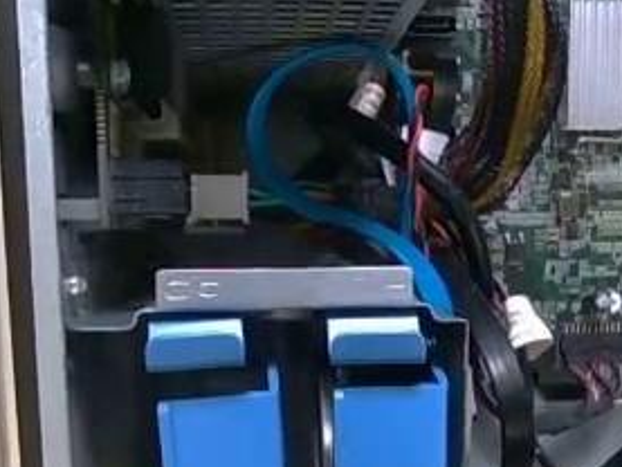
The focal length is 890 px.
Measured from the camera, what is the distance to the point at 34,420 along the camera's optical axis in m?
0.140

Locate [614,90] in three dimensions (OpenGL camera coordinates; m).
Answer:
(0.097, 0.045, -0.288)

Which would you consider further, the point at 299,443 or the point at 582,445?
the point at 582,445

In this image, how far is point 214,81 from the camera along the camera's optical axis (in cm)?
24.1

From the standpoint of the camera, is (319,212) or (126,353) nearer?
(126,353)

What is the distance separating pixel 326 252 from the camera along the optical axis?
0.215 meters

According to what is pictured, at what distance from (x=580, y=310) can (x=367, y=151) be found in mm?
106

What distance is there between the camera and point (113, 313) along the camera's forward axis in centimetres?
16.3

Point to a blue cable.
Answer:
(259, 124)

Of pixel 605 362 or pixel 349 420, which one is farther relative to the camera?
pixel 605 362

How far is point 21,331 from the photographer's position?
141 millimetres

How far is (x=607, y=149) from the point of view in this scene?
0.969 ft

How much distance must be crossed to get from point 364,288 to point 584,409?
0.163 metres

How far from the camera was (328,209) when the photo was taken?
0.214 metres

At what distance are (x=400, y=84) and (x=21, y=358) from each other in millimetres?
108

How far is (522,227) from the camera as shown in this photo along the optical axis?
294mm

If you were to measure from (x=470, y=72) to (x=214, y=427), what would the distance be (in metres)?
0.172

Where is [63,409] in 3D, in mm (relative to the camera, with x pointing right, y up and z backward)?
(-39, -28, -139)
